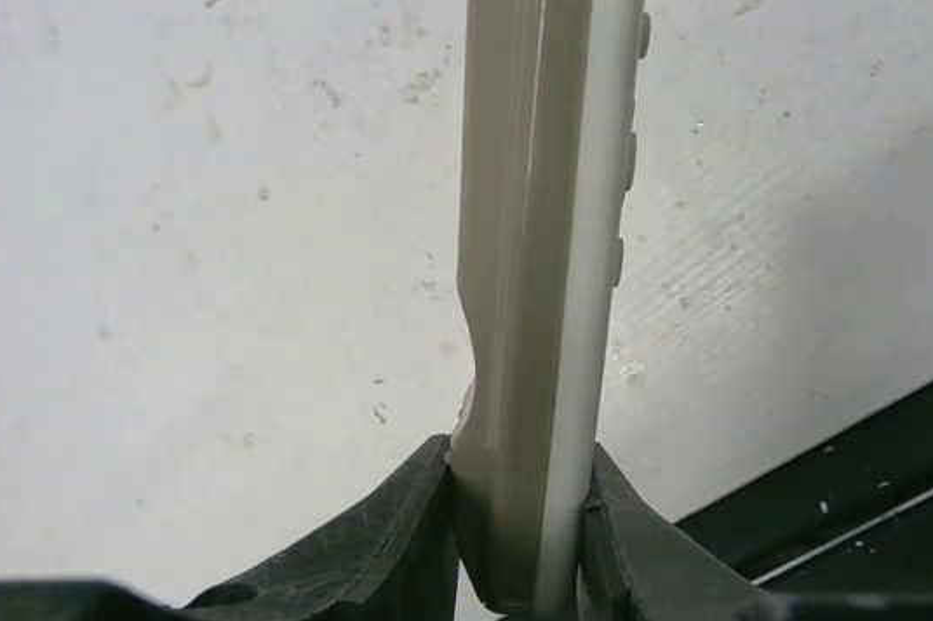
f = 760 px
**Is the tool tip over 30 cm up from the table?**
Nope

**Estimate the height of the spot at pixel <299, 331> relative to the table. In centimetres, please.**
0.0 cm

